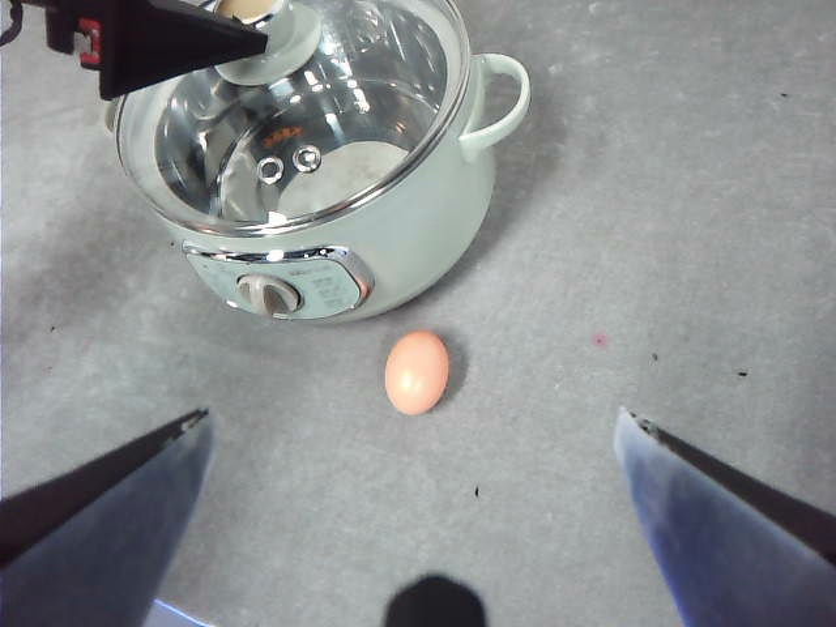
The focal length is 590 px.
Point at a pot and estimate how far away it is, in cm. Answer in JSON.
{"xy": [418, 237], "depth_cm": 37.6}
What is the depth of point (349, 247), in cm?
35.3
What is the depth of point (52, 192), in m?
0.58
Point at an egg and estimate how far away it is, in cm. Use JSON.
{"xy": [418, 371], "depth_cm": 38.3}
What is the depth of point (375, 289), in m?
0.39
